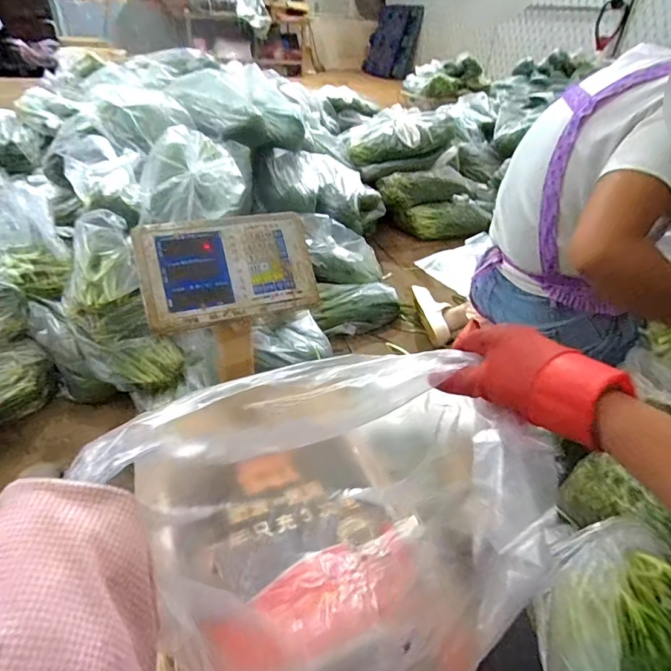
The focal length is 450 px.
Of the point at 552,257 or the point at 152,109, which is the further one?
the point at 152,109

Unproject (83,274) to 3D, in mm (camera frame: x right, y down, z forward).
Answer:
(-560, -136, 991)

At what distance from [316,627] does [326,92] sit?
245.5cm

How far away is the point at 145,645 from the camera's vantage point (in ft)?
0.847

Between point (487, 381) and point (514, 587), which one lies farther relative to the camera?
point (487, 381)

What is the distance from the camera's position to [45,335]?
40.74 inches

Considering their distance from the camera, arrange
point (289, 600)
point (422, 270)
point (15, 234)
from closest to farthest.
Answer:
point (289, 600) < point (15, 234) < point (422, 270)

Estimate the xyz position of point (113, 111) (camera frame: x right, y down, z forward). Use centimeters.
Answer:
(-66.5, -67.3, 134.2)

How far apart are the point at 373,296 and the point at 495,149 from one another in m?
1.188

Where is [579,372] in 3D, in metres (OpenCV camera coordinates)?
(0.173, 0.026, 0.317)

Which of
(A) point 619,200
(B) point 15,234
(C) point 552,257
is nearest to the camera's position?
(A) point 619,200

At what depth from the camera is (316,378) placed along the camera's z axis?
363 mm

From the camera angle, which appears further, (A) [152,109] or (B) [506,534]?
(A) [152,109]

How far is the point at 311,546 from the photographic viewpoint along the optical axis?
0.538 metres

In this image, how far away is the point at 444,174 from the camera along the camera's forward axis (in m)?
1.839

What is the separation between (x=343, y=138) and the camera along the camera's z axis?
1913mm

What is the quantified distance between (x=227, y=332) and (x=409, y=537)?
1.272 feet

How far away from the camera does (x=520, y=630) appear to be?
61.8 cm

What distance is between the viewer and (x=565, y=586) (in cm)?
53.9

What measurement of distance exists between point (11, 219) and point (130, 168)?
13.56 inches

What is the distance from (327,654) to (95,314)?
918mm

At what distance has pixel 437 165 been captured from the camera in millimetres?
1826

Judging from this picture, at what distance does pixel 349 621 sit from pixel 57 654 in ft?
1.026
